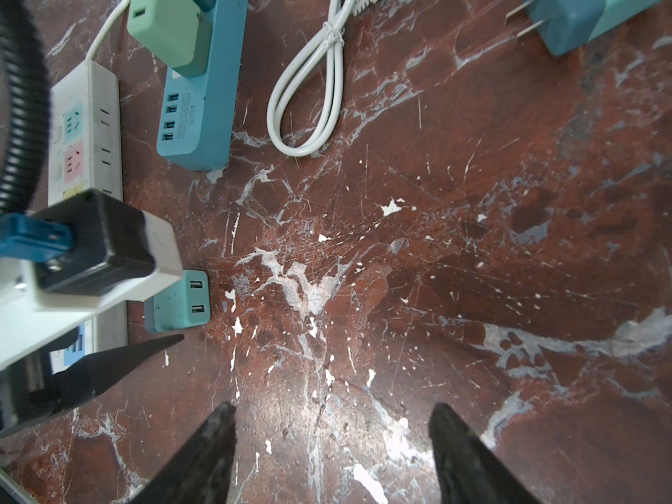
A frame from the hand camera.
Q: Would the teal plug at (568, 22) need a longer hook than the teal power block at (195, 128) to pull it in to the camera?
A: no
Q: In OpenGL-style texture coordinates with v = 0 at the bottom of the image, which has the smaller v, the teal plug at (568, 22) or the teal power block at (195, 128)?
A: the teal power block
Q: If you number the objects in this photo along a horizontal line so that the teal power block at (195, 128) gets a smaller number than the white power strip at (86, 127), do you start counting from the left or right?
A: right
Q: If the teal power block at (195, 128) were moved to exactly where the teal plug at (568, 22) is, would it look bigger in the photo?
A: yes
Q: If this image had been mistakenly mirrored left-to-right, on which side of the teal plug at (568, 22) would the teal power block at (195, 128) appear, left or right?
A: right
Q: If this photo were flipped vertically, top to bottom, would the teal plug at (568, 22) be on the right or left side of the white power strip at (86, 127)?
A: right
